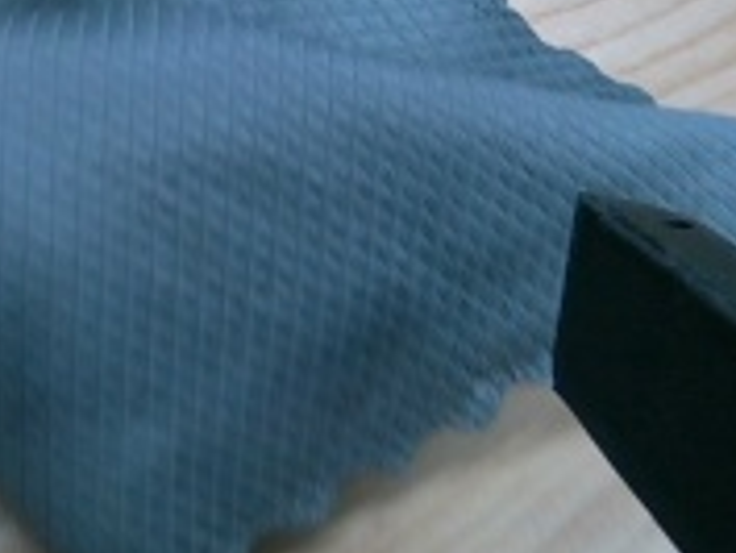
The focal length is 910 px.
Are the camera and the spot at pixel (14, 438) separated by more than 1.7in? Yes.
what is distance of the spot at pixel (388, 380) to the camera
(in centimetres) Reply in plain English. From the viewpoint of this photo, the spot at pixel (388, 380) is 12.1cm away.
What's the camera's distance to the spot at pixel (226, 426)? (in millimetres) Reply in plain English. From the viewpoint of this photo, the spot at pixel (226, 426) is 106mm away.
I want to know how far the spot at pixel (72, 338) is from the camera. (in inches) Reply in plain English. Measured from the camera, the spot at pixel (72, 338) is 4.0in away.
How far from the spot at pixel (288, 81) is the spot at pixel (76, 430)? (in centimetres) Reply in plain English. A string stretched from the spot at pixel (76, 430) to the spot at pixel (288, 81) would measure 5.0cm.
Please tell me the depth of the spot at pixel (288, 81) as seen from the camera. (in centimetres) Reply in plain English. The range from the camera to the spot at pixel (288, 81) is 11.3cm.
